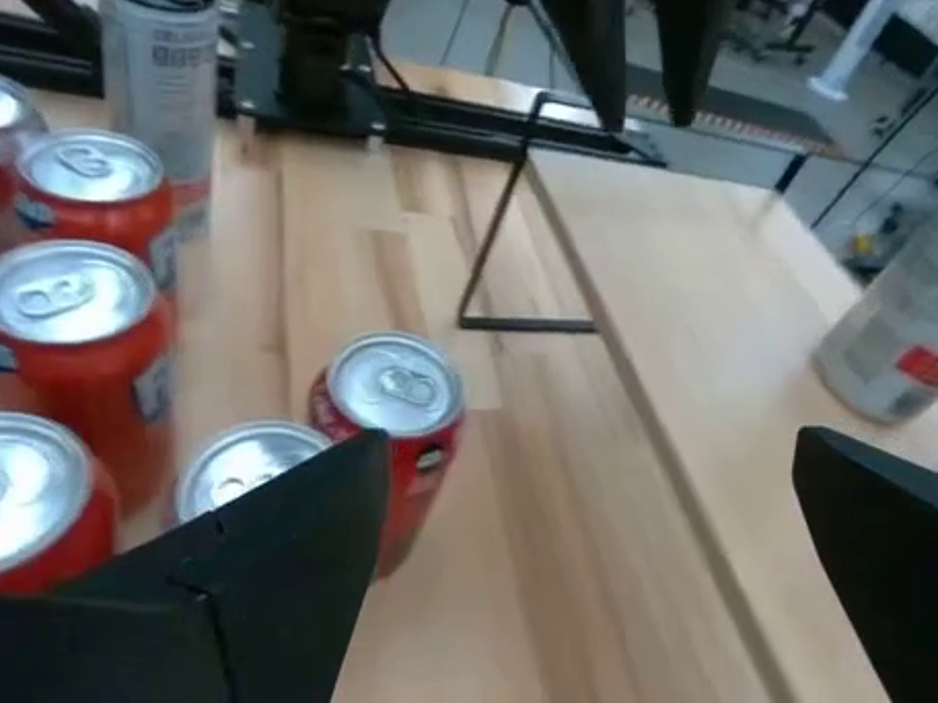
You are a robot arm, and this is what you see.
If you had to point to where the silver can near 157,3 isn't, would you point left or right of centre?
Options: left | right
right
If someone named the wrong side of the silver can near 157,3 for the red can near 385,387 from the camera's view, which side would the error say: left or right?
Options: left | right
left
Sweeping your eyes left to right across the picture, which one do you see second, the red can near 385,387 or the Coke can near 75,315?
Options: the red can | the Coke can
the red can
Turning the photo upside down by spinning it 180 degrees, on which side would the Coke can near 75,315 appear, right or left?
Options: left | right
right
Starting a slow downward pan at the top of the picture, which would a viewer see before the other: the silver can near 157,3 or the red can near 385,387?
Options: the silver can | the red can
the silver can
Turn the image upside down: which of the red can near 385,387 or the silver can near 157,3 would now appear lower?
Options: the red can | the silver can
the silver can
